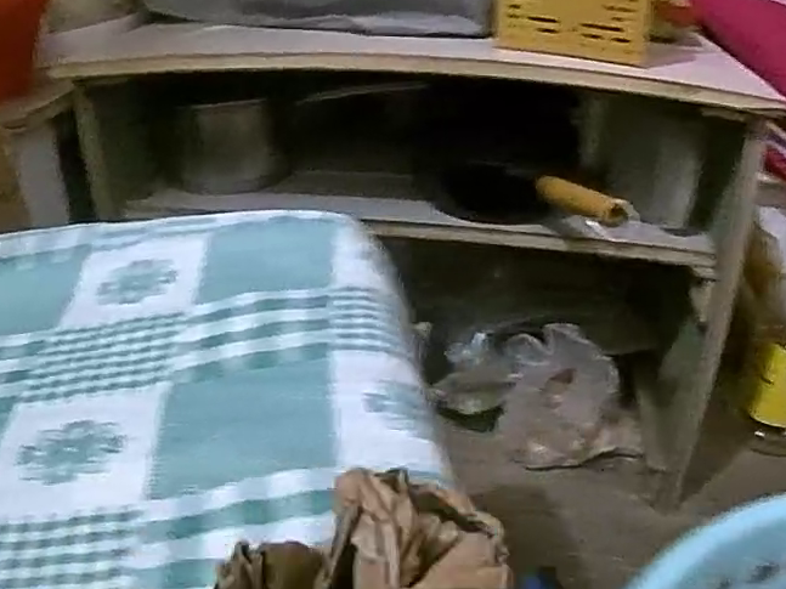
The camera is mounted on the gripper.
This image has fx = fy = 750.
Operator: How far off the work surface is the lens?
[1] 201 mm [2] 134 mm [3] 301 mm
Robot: [1] 201 mm
